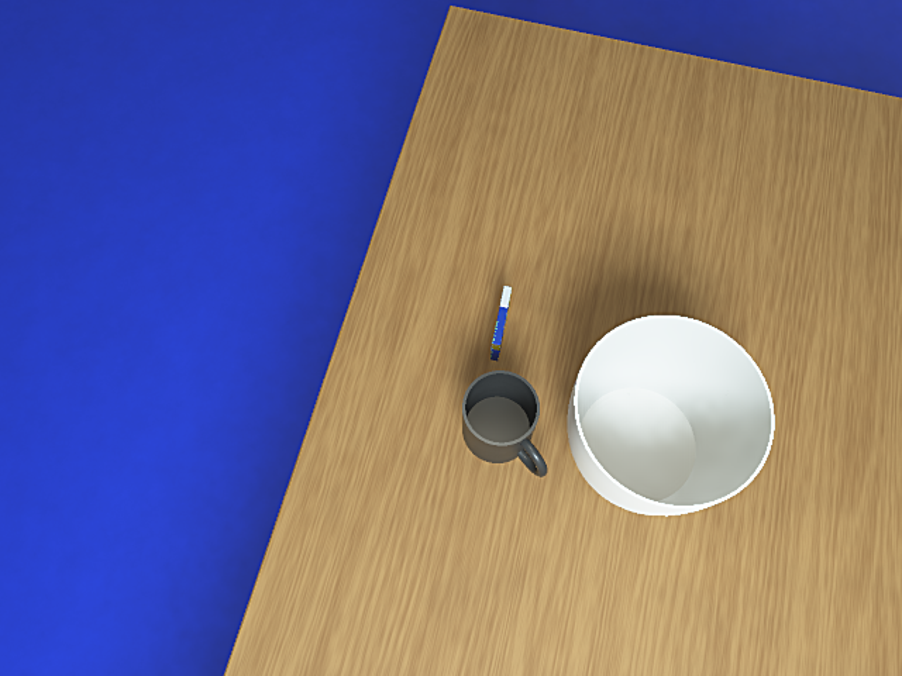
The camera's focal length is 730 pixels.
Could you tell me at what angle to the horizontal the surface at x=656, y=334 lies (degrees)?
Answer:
approx. 87 degrees
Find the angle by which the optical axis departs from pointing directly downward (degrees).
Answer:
approx. 21 degrees
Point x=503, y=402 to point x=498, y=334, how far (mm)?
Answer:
approx. 78 mm
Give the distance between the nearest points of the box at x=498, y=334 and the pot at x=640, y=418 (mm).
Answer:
approx. 94 mm
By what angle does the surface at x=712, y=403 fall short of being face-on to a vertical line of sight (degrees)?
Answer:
approx. 77 degrees
